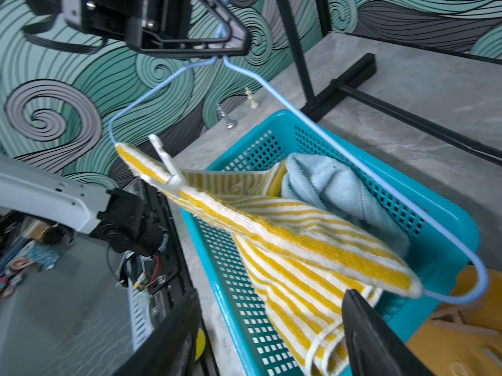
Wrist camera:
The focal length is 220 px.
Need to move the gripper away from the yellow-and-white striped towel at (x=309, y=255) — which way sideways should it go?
left
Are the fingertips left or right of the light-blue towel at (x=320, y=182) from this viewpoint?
left
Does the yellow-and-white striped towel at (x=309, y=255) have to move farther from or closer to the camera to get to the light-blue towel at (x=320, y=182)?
farther
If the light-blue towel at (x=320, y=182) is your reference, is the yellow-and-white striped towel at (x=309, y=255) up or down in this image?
down
